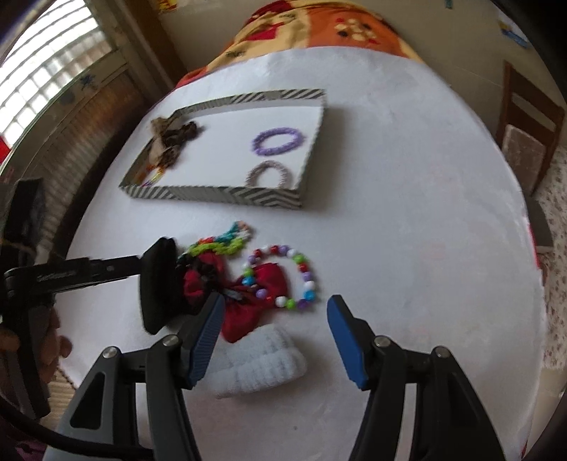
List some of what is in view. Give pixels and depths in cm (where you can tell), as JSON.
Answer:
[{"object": "red scrunchie", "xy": [248, 312], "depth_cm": 18.6}, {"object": "white band", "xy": [262, 365]}]

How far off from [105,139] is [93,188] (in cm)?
16.5

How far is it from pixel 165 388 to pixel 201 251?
18.4 cm

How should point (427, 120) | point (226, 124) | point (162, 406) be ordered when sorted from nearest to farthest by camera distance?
point (162, 406), point (427, 120), point (226, 124)

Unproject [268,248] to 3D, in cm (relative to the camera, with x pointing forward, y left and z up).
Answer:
(21.6, 0.6, -0.6)

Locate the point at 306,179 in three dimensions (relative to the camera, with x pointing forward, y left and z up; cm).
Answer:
(23.4, -3.7, 7.0)

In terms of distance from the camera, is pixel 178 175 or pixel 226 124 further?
pixel 226 124

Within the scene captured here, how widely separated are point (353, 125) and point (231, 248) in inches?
9.88

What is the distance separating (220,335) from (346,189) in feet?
0.675

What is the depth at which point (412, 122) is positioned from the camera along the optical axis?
0.841 ft

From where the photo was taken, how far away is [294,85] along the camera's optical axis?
333 mm

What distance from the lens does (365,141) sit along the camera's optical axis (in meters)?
0.259

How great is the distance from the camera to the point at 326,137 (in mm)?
278

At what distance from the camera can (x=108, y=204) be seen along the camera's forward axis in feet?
1.182

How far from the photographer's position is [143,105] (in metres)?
0.575

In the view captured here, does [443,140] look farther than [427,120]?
No

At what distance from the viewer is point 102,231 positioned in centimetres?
32.7

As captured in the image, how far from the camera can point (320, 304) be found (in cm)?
18.6
